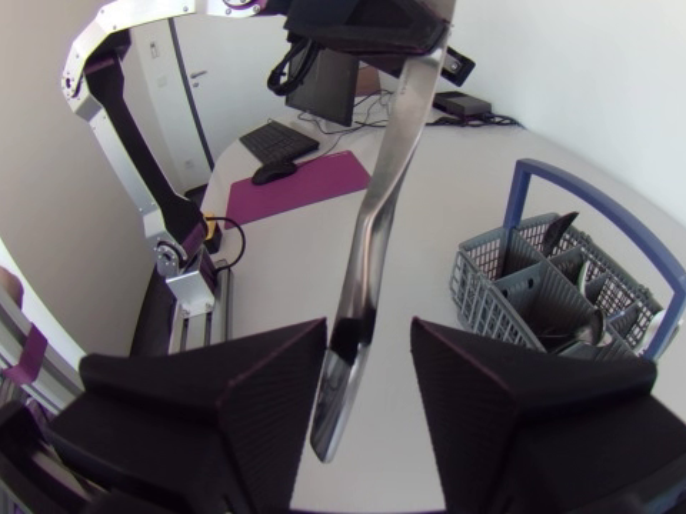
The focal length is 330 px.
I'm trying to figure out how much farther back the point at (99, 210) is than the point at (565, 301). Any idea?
1.157 m
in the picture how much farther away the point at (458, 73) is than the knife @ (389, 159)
0.074 m
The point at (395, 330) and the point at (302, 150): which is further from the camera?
The point at (302, 150)
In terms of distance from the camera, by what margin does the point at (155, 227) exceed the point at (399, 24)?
0.280 m
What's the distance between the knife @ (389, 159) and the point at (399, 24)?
0.048 m
